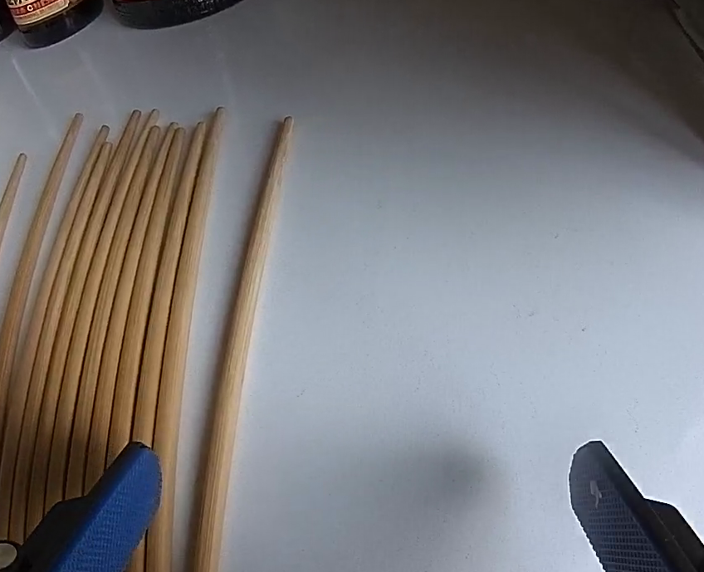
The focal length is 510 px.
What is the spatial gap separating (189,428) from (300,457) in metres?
0.034

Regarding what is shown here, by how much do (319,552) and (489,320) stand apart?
8.5 centimetres

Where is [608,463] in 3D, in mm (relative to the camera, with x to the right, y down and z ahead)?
(53, 36, 92)

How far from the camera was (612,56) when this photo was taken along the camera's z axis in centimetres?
23.6

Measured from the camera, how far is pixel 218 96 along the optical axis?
0.224 metres

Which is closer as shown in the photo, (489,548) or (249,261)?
(489,548)

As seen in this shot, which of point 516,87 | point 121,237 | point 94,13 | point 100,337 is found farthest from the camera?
point 94,13

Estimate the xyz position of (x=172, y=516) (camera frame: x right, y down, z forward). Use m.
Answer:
(-0.050, 0.063, 0.125)

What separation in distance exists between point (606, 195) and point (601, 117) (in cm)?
5.2

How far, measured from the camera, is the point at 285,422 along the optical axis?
14.0cm

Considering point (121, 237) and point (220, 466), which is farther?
point (121, 237)

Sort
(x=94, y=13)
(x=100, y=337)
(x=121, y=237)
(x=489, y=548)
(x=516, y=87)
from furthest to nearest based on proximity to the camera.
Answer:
(x=94, y=13) > (x=516, y=87) > (x=121, y=237) > (x=100, y=337) > (x=489, y=548)

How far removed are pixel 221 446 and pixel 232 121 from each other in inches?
5.59

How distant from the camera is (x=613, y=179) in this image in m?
0.184

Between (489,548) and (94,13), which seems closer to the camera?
(489,548)

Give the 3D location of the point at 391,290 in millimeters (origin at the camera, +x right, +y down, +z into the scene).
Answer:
(12, 2, 161)

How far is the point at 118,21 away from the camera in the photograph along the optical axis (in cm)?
29.0

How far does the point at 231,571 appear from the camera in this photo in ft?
0.385

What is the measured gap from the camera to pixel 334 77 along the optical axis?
0.226 meters

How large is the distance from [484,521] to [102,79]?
281 millimetres

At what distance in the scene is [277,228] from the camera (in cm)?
17.8

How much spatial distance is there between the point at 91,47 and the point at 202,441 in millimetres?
271

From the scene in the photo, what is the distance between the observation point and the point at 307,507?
0.127 metres
